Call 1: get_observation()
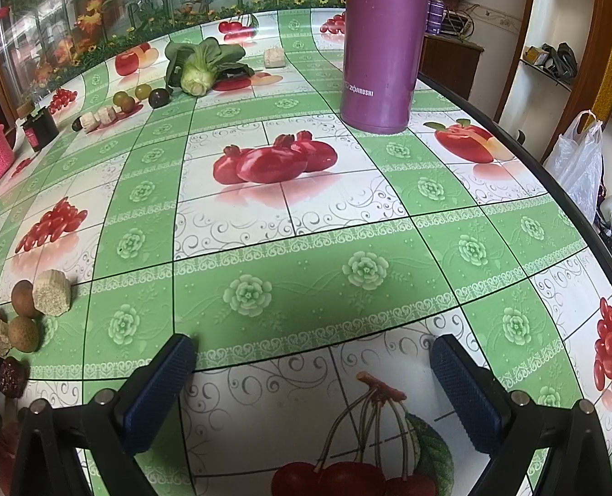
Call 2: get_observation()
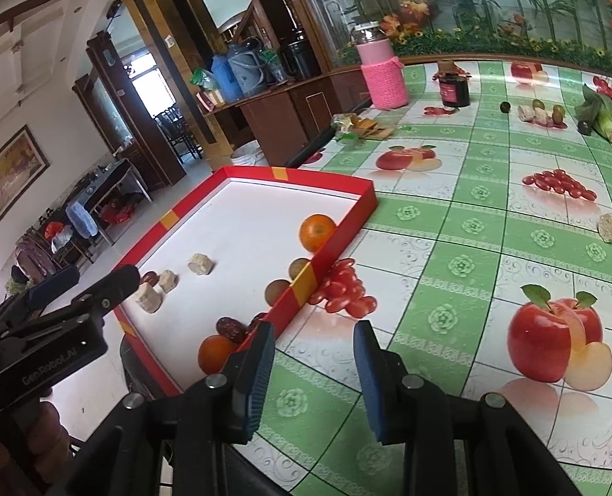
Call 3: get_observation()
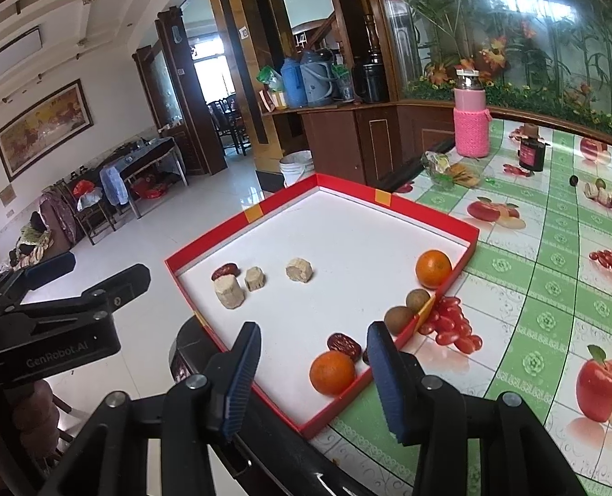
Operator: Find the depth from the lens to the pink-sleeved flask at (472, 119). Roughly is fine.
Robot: About 17 inches.
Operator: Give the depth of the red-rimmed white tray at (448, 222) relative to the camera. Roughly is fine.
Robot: About 11 inches from the camera.
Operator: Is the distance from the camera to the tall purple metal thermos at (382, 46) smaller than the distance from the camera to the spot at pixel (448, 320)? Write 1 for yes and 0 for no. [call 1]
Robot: 0
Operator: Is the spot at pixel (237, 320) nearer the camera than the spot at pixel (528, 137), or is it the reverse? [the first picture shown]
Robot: Should be the spot at pixel (237, 320).
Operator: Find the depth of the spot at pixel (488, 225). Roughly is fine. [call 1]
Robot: About 6 inches.
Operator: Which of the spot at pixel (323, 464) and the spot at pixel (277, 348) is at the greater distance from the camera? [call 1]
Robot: It would be the spot at pixel (277, 348).
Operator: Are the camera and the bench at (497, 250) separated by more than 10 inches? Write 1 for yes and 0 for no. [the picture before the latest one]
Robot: 0
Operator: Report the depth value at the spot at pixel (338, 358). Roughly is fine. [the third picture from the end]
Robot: About 4 inches from the camera.
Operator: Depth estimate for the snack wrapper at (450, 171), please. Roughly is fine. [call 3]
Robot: I'd say 15 inches.
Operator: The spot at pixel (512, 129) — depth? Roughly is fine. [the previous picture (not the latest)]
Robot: The spot at pixel (512, 129) sits about 12 inches away.
